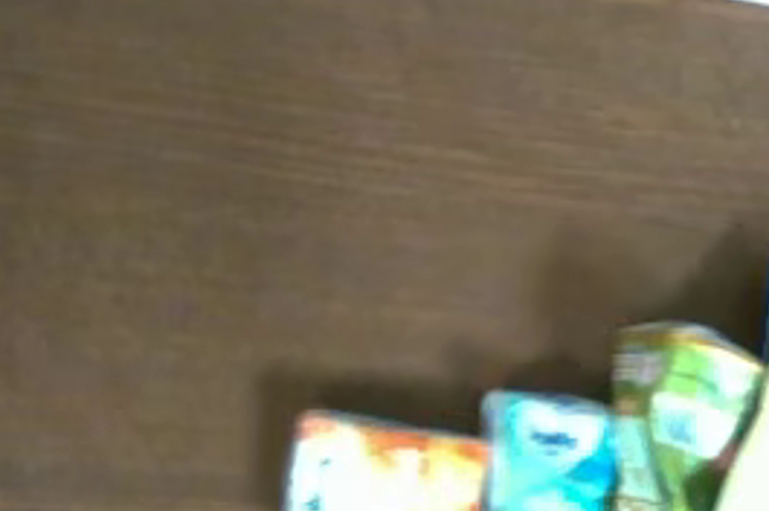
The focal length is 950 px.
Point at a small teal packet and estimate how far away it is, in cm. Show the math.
Pixel: (549, 431)
Edges: (490, 495), (609, 497)
Size in pixels = sqrt((609 - 490)^2 + (497 - 495)^2) = 119 px
Physical size ≈ 4.7 cm
Distance = focal length * physical size / size in pixels = 950 * 4.7 / 119 = 37.5 cm
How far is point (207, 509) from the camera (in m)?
0.385
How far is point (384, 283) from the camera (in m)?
0.414
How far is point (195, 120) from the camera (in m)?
0.422
